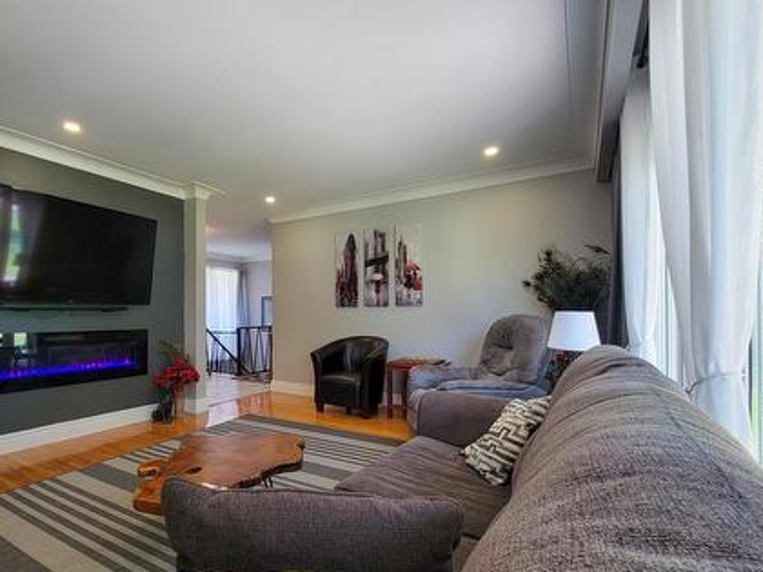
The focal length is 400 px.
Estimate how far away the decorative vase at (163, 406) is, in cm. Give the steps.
Edge pixels: (165, 394), (165, 423)
Actual size ≈ 29.4 cm
Size in pixels = 423 − 394 = 29 px
Distance from the camera = focal length × actual size ÷ size in pixels = 400 × 29.4 ÷ 29 = 405.5 cm
